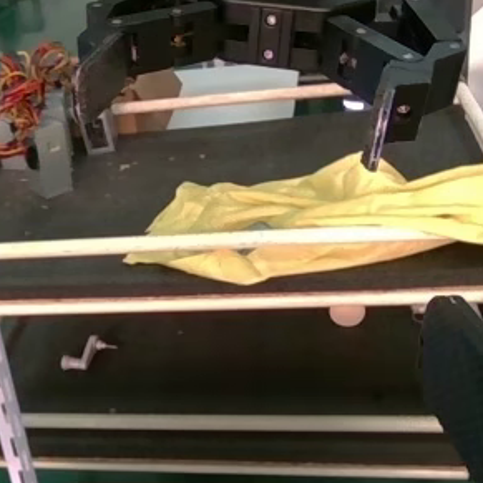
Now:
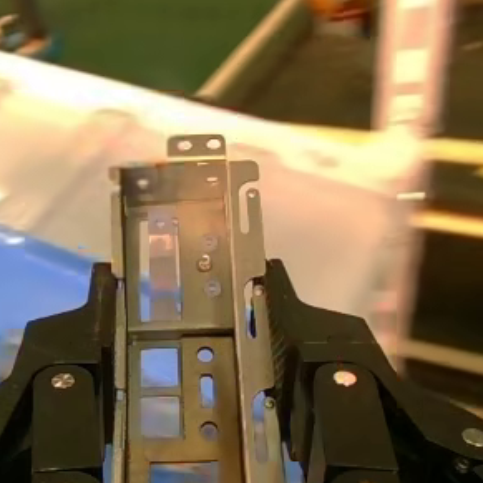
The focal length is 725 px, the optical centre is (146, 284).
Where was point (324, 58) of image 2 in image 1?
[8, 189]
